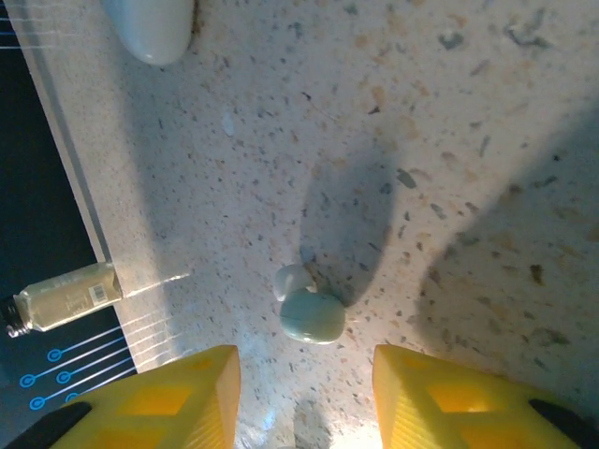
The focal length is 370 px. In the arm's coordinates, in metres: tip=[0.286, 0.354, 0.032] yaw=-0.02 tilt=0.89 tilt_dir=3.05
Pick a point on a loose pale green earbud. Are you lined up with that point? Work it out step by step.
Loose pale green earbud: at (310, 313)
Spot straight below the gripper: (337, 345)
Offset right in the image ≈ -0.006 m
Offset up in the image ≈ 0.008 m
Image right, in the arm's axes = (cos(yaw), sin(yaw)) = (cos(-0.02), sin(-0.02)) = (1.000, -0.020)
Image up, in the arm's axes = (-sin(yaw), cos(yaw)) = (0.020, 1.000)
Move = offset right · image right + offset up · image up = -0.006 · (1.000, -0.020) + 0.008 · (0.020, 1.000) = (-0.006, 0.008) m
New position = tip + move = (0.286, 0.354) + (-0.006, 0.008) = (0.280, 0.362) m
Length of the move = √((-0.006)² + 0.008²) = 0.010 m
Lined up (within 0.02 m)? 0.010 < 0.02, so yes
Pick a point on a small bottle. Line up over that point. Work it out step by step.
Small bottle: at (62, 297)
Spot straight below the gripper: (337, 345)
Offset right in the image ≈ -0.348 m
Offset up in the image ≈ -0.142 m (measured in the arm's xy plane; from this camera angle, the point appears above the landing spot)
Image right, in the arm's axes = (cos(yaw), sin(yaw)) = (cos(-0.02), sin(-0.02)) = (1.000, -0.020)
Image up, in the arm's axes = (-sin(yaw), cos(yaw)) = (0.020, 1.000)
Move = offset right · image right + offset up · image up = -0.348 · (1.000, -0.020) + (-0.142) · (0.020, 1.000) = (-0.351, -0.135) m
New position = tip + move = (0.286, 0.354) + (-0.351, -0.135) = (-0.065, 0.219) m
Length of the move = √((-0.351)² + (-0.135)²) = 0.376 m
Lined up to begin with (within 0.02 m)? 0.376 ≥ 0.02, so no
